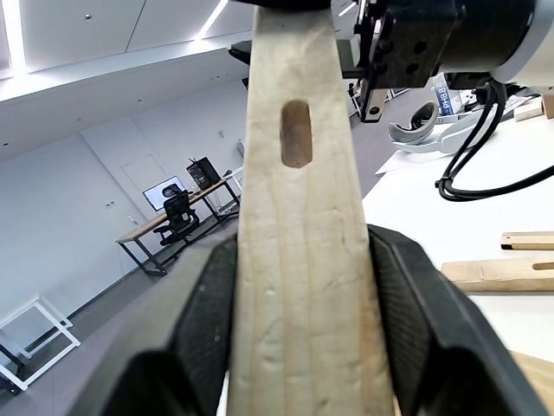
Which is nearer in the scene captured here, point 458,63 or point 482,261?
point 458,63

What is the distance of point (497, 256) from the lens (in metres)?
0.36

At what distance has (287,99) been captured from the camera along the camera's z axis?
9.5cm

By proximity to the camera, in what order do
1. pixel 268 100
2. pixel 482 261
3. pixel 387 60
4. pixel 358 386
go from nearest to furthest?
pixel 358 386, pixel 268 100, pixel 387 60, pixel 482 261

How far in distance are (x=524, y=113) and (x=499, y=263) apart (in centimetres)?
64.9

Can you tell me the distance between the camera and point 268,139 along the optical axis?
90 millimetres

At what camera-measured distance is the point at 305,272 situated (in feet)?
0.25

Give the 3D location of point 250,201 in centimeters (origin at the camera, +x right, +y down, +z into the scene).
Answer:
(-1.0, -0.7, 8.4)

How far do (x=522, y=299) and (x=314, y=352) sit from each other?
1.152 feet

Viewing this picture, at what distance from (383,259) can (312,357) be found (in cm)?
3.2

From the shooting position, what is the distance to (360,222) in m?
0.08

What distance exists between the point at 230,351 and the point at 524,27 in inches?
8.31

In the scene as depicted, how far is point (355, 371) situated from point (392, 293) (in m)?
0.02

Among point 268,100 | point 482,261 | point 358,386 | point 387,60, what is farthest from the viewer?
point 482,261

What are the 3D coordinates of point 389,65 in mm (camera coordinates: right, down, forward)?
(59, -86, 144)

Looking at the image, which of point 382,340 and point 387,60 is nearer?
point 382,340

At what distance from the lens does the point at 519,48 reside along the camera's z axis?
0.473 ft

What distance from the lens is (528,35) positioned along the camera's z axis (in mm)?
138

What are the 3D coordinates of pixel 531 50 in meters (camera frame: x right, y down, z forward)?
(0.137, -0.095, 0.141)

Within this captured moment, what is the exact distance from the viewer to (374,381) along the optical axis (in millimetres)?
65

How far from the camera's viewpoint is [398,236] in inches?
2.85

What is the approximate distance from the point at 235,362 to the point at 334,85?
96mm
